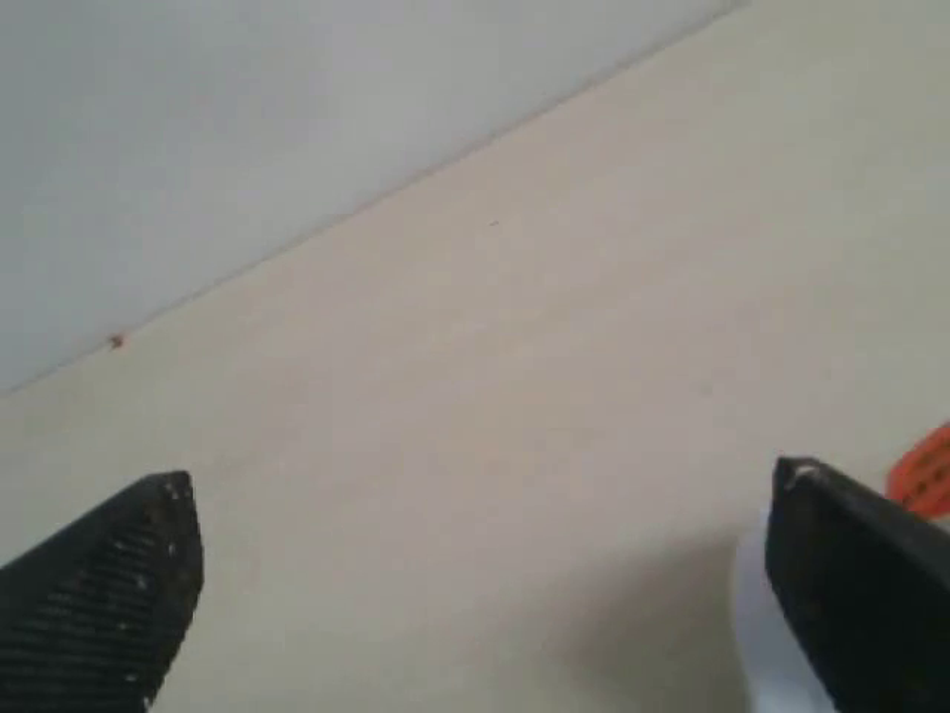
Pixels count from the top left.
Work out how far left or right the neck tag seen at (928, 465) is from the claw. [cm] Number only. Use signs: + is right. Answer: 11.8
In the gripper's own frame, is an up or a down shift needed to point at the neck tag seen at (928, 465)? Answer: down
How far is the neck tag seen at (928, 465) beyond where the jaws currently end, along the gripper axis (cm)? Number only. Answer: 6.7
